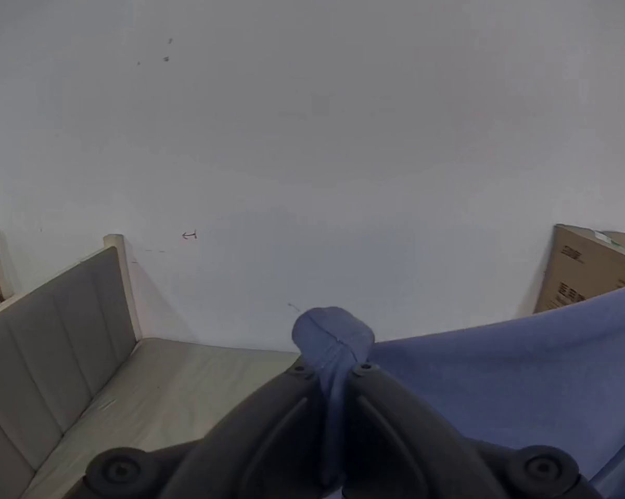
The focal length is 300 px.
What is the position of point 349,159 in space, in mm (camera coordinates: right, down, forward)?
(104, -253, 801)

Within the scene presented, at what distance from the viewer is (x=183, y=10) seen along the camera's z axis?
2.138 feet

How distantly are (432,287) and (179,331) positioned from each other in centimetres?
89.3

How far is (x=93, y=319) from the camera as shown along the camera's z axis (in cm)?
70.6

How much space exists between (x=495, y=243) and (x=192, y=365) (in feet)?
3.52

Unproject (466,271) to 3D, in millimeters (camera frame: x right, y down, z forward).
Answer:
(511, 80, 903)

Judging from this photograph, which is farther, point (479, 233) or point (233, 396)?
point (479, 233)

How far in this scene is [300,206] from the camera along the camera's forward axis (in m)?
0.85

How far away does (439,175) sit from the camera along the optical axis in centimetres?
80.8

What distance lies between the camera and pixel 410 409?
0.07 meters

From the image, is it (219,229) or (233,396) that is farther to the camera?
(219,229)

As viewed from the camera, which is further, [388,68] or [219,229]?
[219,229]

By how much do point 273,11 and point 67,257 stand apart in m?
1.15

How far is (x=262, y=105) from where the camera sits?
2.481ft

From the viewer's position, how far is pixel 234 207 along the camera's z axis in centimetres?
85.0

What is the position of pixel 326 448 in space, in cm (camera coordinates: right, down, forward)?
(0.4, 7.3, 9.3)

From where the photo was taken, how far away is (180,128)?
77.6cm

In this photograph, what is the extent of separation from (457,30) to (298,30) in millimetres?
484

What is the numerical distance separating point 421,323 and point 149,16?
137.4 centimetres

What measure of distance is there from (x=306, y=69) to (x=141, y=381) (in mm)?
1036

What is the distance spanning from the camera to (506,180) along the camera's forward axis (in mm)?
804
